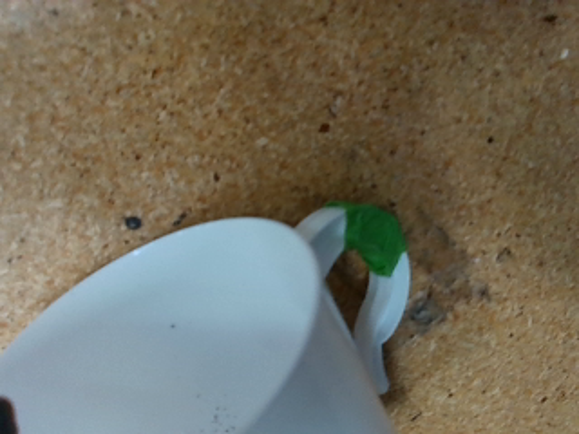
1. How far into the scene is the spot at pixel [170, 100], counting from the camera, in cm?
11.9
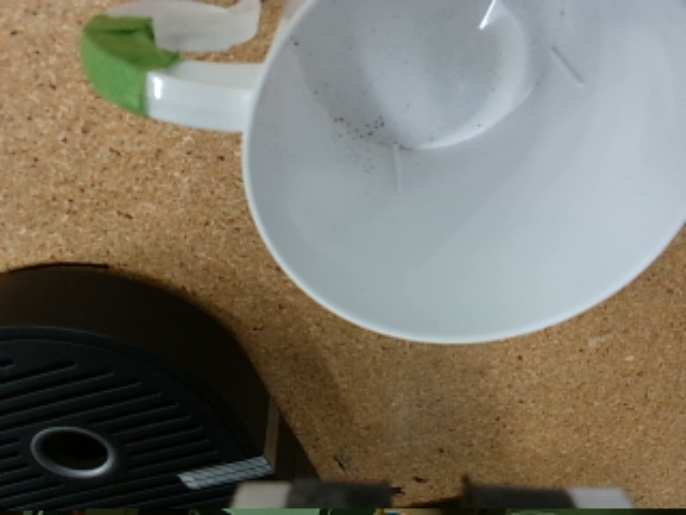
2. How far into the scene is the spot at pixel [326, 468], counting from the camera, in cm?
28.3
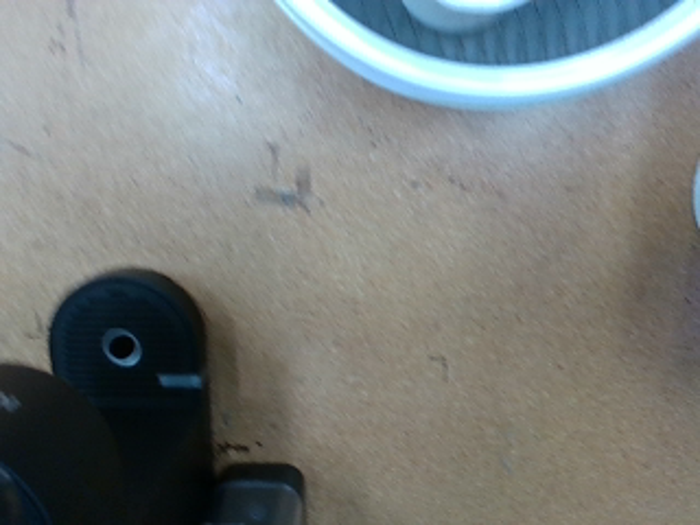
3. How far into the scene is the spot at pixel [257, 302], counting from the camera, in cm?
55.6
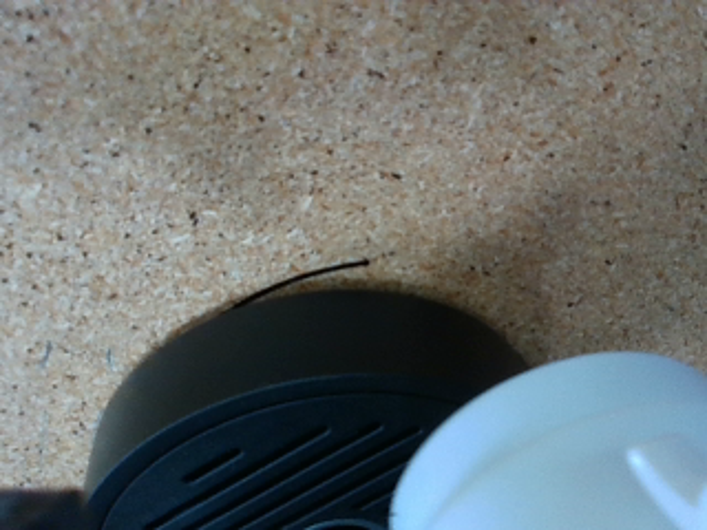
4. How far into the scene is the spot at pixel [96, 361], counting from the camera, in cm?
15.5
